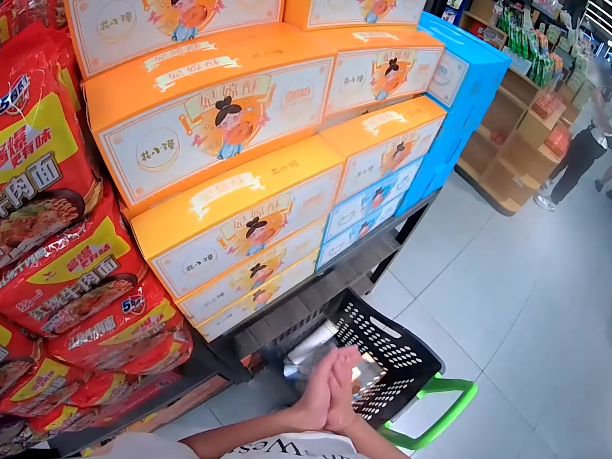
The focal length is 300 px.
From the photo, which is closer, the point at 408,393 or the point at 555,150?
the point at 408,393

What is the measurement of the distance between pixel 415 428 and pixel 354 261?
571 millimetres

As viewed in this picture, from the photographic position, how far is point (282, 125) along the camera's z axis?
1.190 ft

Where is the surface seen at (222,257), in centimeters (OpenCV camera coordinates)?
(-10.5, 3.4, 36.8)

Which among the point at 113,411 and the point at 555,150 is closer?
the point at 113,411

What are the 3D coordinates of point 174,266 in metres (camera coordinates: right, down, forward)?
(-0.149, 0.041, 0.318)

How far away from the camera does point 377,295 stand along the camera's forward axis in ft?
5.23

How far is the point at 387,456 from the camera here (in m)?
0.37

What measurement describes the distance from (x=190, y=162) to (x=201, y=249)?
99mm

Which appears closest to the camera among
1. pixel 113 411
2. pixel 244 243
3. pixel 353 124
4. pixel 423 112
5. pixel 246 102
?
pixel 246 102

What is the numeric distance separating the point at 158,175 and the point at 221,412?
1268 millimetres

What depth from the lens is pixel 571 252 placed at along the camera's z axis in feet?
6.31

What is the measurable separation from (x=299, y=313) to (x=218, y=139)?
0.76 m

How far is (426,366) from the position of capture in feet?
2.79

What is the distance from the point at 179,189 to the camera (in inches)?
13.06

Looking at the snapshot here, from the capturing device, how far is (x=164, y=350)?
1.423 ft

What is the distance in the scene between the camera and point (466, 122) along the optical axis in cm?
60.6

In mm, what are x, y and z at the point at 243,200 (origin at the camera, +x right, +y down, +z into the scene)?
(-70, -33, 334)

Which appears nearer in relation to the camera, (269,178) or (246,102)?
(246,102)

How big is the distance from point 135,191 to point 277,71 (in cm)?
19.6

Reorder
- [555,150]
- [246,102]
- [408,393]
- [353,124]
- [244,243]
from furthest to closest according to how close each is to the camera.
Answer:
1. [555,150]
2. [408,393]
3. [353,124]
4. [244,243]
5. [246,102]

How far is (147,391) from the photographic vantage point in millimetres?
684

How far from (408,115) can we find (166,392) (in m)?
0.97
